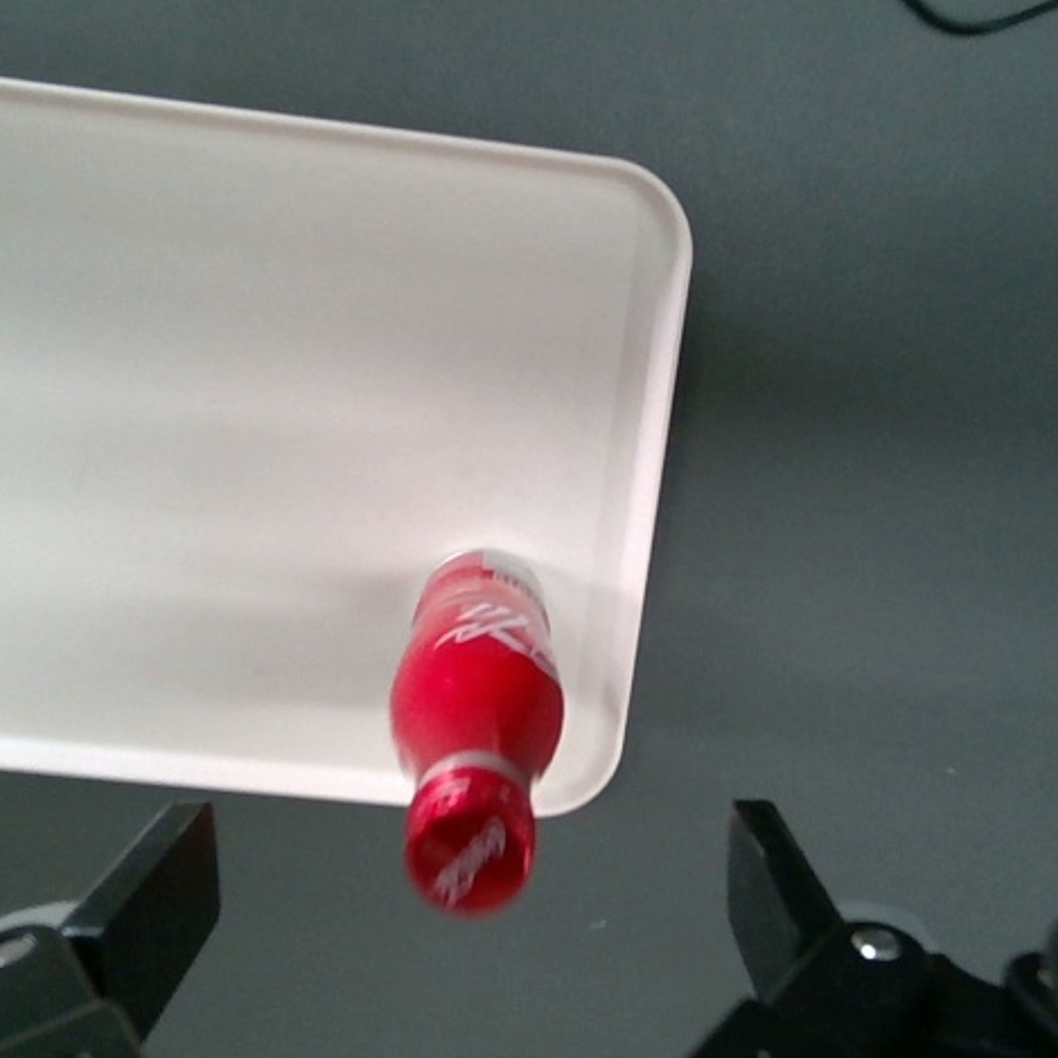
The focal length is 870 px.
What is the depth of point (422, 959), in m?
0.376
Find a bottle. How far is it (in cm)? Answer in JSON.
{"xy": [474, 729], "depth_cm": 19.3}
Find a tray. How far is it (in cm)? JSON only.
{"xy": [127, 427], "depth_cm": 32.4}
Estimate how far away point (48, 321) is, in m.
0.315
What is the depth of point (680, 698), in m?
0.356
